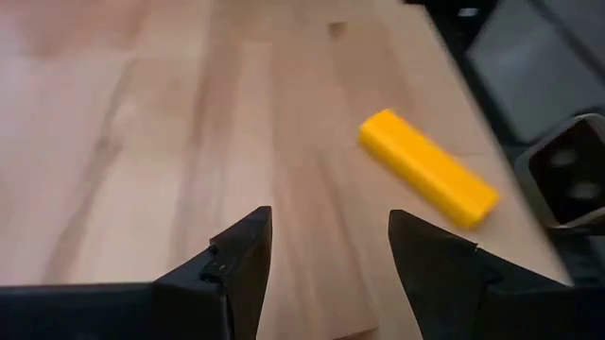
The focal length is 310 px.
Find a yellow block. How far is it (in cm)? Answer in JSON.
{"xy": [427, 168], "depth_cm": 16.1}
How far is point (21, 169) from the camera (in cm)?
15.5
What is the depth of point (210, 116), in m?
0.19
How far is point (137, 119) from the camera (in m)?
0.18
